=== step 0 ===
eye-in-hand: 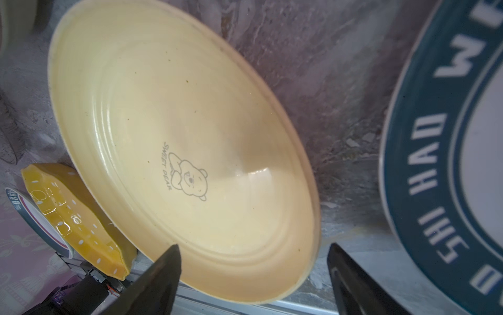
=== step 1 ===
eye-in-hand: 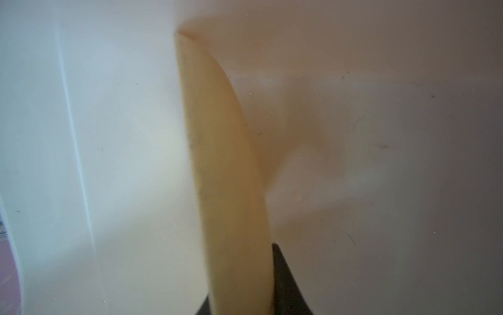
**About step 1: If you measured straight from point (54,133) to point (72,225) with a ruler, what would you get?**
8 cm

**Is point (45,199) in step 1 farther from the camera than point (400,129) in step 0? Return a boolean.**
true

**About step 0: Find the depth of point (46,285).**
53 cm

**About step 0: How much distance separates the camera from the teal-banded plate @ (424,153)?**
7 cm

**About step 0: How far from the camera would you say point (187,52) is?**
9 cm

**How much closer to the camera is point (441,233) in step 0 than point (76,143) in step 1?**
7 cm

